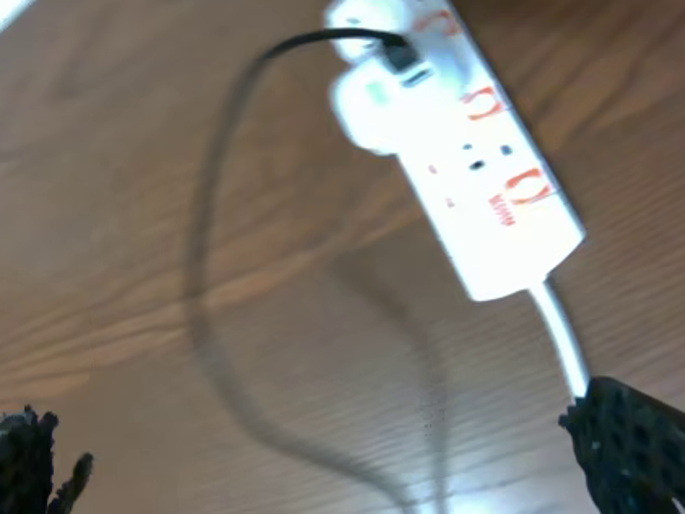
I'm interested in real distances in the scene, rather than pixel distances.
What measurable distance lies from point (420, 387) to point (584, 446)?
0.247 meters

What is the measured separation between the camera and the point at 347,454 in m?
0.351

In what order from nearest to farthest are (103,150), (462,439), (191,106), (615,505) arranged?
(615,505), (462,439), (191,106), (103,150)

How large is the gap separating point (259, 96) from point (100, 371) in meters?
0.260

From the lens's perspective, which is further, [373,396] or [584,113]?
[373,396]

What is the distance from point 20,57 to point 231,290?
1.043 feet

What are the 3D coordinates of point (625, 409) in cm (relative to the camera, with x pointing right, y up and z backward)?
(4.2, -2.3, -8.3)

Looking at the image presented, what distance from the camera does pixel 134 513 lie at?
16.15 inches

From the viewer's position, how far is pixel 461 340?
328mm

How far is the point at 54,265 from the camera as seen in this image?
444 millimetres

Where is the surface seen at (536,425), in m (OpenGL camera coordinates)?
(0.109, -0.096, -0.313)

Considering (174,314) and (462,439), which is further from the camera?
(174,314)

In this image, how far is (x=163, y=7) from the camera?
0.408 m

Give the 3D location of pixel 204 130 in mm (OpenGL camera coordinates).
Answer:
(-106, 96, -393)

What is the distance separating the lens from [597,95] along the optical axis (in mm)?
306

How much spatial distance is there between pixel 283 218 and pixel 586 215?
187 mm

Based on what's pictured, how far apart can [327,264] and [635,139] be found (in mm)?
191

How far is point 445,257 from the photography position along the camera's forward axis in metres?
0.331

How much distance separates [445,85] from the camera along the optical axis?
0.916ft

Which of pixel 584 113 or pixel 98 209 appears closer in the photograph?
pixel 584 113

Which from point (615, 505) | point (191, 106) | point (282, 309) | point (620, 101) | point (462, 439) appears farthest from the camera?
point (191, 106)

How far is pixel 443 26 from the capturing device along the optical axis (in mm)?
311

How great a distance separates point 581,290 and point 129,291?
324 millimetres
